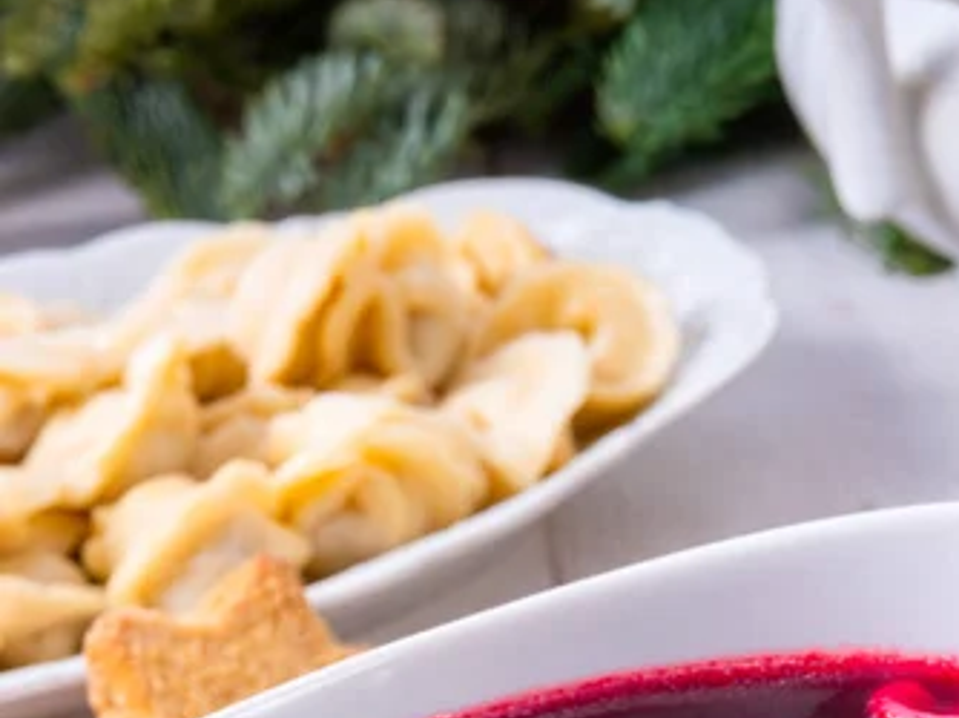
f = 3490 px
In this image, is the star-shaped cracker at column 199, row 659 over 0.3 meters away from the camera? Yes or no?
Yes.
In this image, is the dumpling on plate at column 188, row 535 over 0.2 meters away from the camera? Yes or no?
Yes.
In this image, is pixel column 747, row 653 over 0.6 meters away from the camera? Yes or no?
No.
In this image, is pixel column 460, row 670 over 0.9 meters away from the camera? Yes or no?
No.
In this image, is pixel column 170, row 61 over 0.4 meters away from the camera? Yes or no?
Yes.
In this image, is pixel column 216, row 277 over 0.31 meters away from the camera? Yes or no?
Yes.
